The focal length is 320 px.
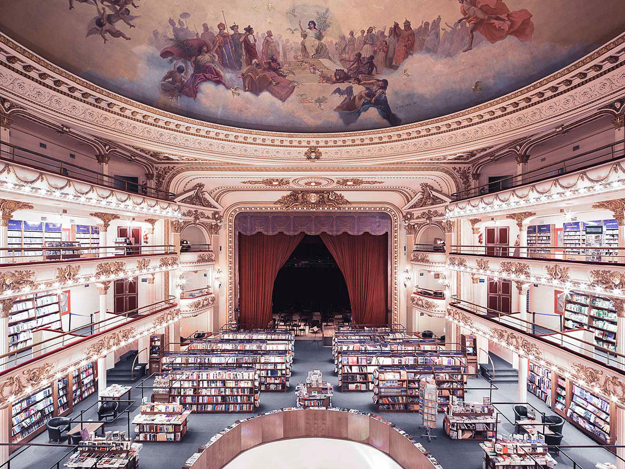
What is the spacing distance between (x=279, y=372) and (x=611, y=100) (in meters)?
11.9

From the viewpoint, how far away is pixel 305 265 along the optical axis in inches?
738

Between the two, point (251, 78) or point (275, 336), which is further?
point (275, 336)

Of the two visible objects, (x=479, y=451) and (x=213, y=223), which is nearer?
(x=479, y=451)

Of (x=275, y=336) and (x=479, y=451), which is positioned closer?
(x=479, y=451)

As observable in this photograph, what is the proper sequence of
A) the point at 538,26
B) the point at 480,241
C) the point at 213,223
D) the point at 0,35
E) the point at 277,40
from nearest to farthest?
the point at 0,35 < the point at 538,26 < the point at 277,40 < the point at 480,241 < the point at 213,223

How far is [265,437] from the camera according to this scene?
9.05 metres

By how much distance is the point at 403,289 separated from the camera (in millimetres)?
16062

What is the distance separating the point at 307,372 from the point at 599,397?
8.91 m

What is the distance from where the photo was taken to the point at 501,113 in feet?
29.7

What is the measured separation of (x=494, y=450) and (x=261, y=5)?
12255 millimetres

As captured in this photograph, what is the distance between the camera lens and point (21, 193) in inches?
271

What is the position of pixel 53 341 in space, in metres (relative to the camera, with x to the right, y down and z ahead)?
(-6.44, 2.65, 7.88)

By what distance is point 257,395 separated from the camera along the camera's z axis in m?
9.81

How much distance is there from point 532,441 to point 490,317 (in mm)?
3501

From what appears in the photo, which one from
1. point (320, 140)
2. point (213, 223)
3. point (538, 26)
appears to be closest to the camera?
point (538, 26)

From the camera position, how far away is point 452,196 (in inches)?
500

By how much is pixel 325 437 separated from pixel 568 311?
8842 mm

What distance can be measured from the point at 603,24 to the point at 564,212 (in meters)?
5.04

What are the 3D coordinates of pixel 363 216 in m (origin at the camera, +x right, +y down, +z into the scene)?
(2.66, -0.93, 16.42)

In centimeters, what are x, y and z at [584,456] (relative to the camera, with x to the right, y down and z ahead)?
(675, 550, 787)

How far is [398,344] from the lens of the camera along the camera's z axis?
1244 cm

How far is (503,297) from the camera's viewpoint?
42.4 ft
